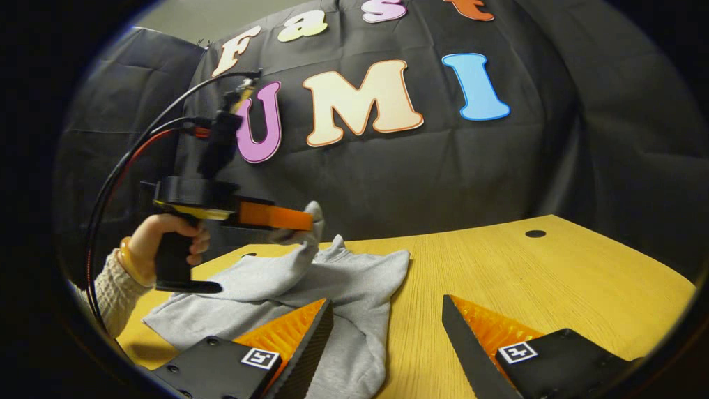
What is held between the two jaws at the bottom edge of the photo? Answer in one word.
Nothing
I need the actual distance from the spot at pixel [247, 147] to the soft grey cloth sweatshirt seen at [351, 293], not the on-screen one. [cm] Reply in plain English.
The spot at pixel [247, 147] and the soft grey cloth sweatshirt seen at [351, 293] are 72.0cm apart.
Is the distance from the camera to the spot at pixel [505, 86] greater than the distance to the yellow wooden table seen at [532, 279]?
Yes
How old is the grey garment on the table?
Can't tell from the photo.
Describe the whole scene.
A grey garment lies on a yellow wooden table, and a person's hand on the left works a black and orange handheld device with cables. Behind the table, a black cloth backdrop carries colourful letters spelling "Fast UMI".
